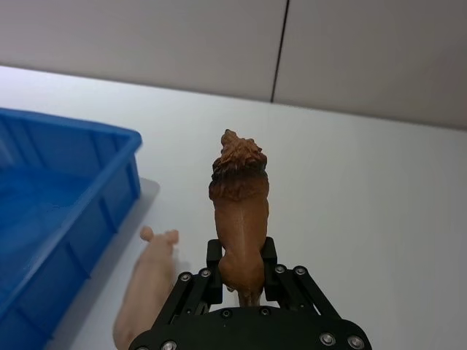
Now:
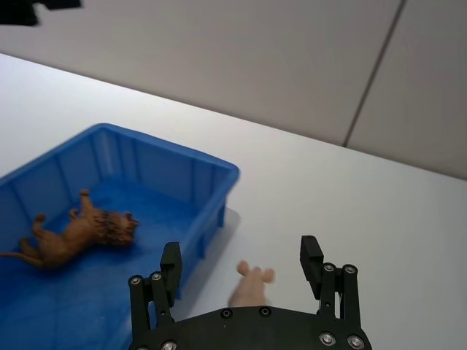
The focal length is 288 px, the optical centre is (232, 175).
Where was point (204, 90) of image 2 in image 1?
[118, 61]
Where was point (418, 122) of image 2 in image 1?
[334, 67]
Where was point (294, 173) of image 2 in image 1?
[218, 135]
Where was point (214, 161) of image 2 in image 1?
[113, 130]
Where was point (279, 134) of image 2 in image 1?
[203, 98]
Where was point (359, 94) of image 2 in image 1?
[274, 46]
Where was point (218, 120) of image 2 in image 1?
[138, 92]
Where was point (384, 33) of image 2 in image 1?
out of view
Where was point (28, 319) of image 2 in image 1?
out of view
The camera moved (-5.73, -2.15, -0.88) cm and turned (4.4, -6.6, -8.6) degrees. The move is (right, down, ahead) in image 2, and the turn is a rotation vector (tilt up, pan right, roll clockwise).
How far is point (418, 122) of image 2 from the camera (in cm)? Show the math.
In image 1: (334, 67)
Lens distortion: small
With the camera's turn undone = (334, 67) rotated by (-4.4, 6.6, 8.6) degrees = (384, 106)
Parallax in x = 384 - 418 = -34 px
Pixels from centre = 384 - 232 = 152 px
Depth = (focal length · move right - pixels from centre · move ahead) / parallax = (288 · (-5.73) - 152 · (-0.88)) / (-34) = (-1650.24 - (-133.76)) / (-34) = -1516.48 / (-34) = 44.6 cm
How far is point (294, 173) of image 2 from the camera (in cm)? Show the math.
In image 1: (218, 135)
Lens distortion: small
With the camera's turn undone = (218, 135) rotated by (-4.4, 6.6, 8.6) degrees = (256, 158)
Parallax in x = 256 - 294 = -38 px
Pixels from centre = 256 - 232 = 24 px
Depth = (focal length · move right - pixels from centre · move ahead) / parallax = (288 · (-5.73) - 24 · (-0.88)) / (-38) = (-1650.24 - (-21.12)) / (-38) = -1629.12 / (-38) = 42.9 cm
